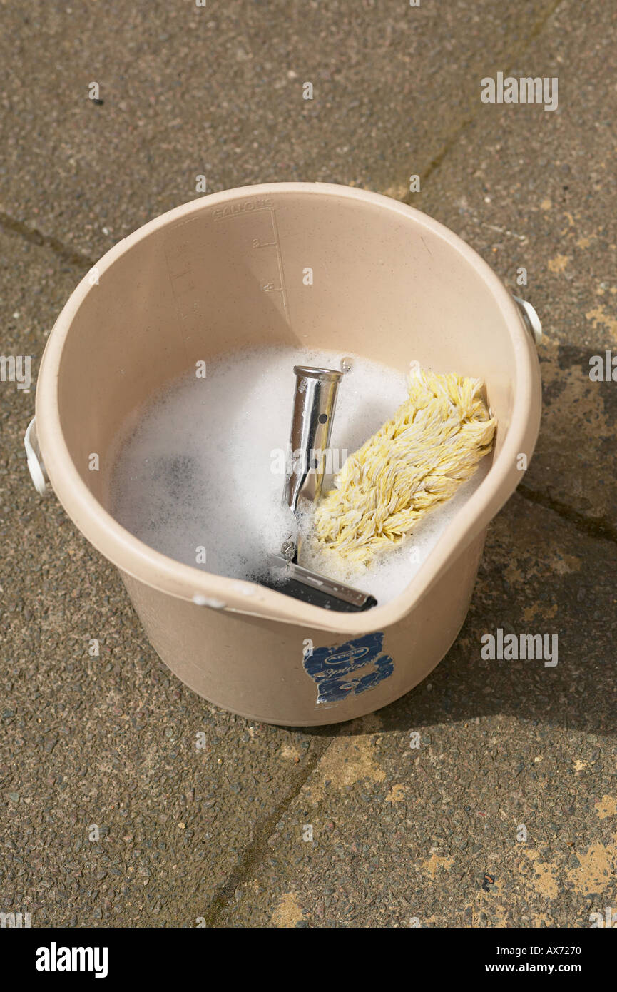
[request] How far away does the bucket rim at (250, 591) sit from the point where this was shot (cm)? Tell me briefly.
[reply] The bucket rim at (250, 591) sits 75 centimetres from the camera.
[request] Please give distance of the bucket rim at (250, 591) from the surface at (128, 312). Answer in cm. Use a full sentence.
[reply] The Euclidean distance from the bucket rim at (250, 591) to the surface at (128, 312) measures 25 centimetres.
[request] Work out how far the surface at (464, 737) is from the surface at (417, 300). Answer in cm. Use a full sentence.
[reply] In the real scene, the surface at (464, 737) and the surface at (417, 300) are separated by 29 centimetres, point to point.
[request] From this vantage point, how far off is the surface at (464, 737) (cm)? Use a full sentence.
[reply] In camera coordinates, the surface at (464, 737) has a depth of 93 centimetres.
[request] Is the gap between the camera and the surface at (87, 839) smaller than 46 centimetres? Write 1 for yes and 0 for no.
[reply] 0
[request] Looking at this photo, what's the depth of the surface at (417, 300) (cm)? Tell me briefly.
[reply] The depth at the surface at (417, 300) is 92 centimetres.
